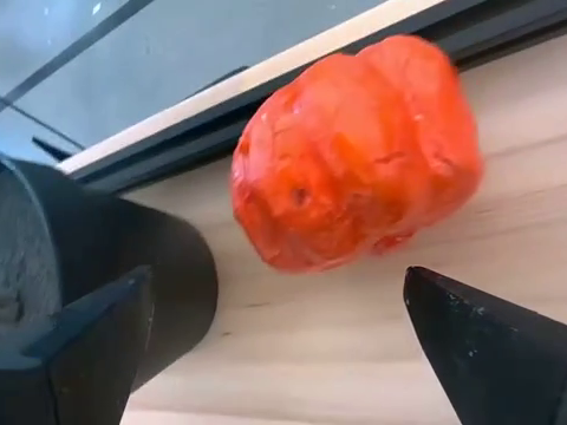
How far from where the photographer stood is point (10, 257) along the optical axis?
152mm

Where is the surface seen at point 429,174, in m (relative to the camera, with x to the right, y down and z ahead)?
(0.037, -0.010, 0.102)

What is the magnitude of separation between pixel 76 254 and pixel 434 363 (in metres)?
0.12

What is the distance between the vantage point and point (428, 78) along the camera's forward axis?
105 mm

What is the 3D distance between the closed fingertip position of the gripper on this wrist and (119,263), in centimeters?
7.3

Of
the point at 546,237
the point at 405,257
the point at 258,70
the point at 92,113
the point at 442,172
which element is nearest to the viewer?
the point at 442,172

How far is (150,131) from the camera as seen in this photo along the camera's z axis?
0.20m

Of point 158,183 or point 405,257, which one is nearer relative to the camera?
point 405,257

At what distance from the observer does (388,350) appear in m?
0.17

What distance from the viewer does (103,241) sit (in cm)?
14.0

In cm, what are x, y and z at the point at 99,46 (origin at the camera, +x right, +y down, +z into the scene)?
(-74.4, -67.3, 147.9)

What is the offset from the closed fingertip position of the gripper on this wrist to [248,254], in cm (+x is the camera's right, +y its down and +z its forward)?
(-1.9, 0.3, 8.9)

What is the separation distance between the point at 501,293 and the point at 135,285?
131mm

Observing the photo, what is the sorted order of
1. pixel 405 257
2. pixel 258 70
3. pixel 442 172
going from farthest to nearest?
pixel 258 70
pixel 405 257
pixel 442 172

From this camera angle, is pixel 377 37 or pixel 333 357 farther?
pixel 333 357

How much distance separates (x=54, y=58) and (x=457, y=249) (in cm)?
197.7

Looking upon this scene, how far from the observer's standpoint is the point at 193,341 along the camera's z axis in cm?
19.7

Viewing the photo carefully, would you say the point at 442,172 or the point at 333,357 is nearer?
the point at 442,172

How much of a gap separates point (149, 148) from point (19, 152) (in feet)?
6.36

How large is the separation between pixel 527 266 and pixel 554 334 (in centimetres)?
8.6

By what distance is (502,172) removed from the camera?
151mm

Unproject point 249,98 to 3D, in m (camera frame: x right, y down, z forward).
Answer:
(-0.016, -0.053, 0.178)

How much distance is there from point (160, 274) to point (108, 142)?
10.6cm

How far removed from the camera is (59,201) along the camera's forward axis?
130mm

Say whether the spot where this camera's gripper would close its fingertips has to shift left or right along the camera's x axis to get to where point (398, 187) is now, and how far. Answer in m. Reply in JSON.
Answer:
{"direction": "right", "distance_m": 0.029}

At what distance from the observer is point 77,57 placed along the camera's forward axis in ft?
5.08

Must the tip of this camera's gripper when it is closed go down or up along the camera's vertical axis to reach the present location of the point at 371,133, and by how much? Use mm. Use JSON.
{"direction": "up", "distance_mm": 39}
